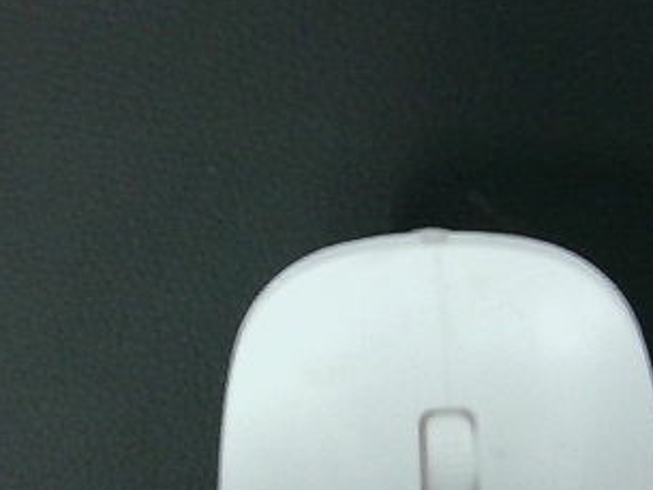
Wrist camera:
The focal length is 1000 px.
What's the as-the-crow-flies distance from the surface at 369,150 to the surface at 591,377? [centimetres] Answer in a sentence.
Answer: The actual distance between the surface at 369,150 and the surface at 591,377 is close to 4.8 centimetres.
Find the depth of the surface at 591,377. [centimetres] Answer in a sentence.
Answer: In camera coordinates, the surface at 591,377 has a depth of 13.6 centimetres.
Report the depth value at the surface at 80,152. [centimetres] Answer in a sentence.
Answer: The surface at 80,152 appears at a camera distance of 15.7 centimetres.
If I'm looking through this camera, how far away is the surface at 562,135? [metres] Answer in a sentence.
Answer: Relative to the camera, the surface at 562,135 sits at a depth of 0.149 metres.
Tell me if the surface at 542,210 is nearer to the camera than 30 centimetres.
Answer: yes
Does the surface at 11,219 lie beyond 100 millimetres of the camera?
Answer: yes
